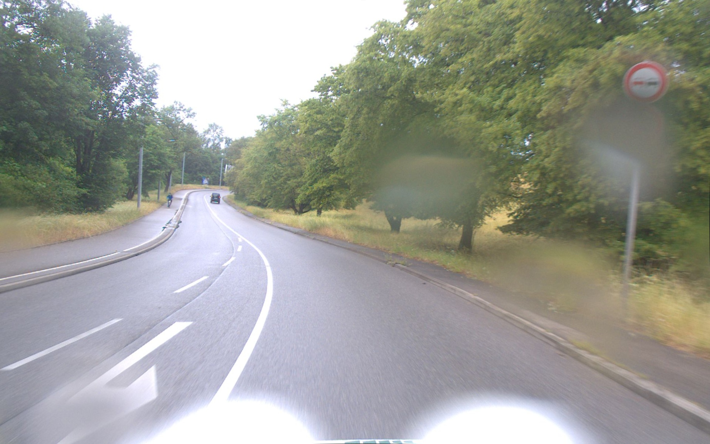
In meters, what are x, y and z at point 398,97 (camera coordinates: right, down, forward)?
(1.48, -4.49, 23.27)

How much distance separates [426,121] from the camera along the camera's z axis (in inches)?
905

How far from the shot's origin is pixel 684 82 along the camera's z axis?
1101 centimetres

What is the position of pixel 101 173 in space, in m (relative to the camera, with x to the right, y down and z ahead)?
(-19.75, -3.27, 45.50)

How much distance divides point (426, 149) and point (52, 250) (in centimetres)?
1319

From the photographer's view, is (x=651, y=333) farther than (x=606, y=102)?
No

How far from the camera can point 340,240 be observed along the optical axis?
3114 cm

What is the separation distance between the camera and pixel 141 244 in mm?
24743

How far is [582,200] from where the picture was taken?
12.8 meters

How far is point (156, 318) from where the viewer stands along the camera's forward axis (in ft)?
29.2

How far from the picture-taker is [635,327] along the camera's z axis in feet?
26.6

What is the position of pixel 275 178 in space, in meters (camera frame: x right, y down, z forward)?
(-10.09, -4.46, 70.52)

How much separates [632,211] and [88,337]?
34.5 ft

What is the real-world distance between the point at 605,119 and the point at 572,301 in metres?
4.57

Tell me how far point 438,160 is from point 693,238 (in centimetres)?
1194

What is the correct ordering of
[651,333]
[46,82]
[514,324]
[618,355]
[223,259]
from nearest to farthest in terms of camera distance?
[618,355] → [651,333] → [514,324] → [223,259] → [46,82]

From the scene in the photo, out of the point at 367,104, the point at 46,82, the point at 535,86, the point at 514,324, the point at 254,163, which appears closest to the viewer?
the point at 514,324

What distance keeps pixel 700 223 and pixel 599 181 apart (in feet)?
6.57

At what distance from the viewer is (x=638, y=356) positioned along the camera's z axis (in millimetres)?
6391

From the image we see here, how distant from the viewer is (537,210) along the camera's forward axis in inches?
712

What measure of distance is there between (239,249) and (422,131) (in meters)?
8.74

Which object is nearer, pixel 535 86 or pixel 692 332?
pixel 692 332

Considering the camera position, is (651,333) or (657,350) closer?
(657,350)
